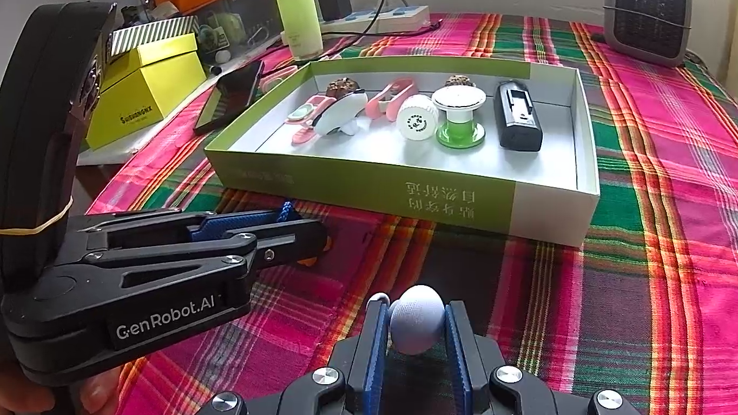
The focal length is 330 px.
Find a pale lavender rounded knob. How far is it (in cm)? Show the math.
Position in the image: (416, 320)
Opposite edges: (416, 285), (418, 354)
Span in the image = √((418 - 416)² + (354 - 285)²) = 69 px
True span ≈ 2.5 cm
Distance from the camera = focal length × true span / span in the image = 330 × 2.5 / 69 = 12.0 cm
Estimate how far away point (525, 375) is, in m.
0.07
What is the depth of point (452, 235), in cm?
16.6
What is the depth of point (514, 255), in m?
0.15
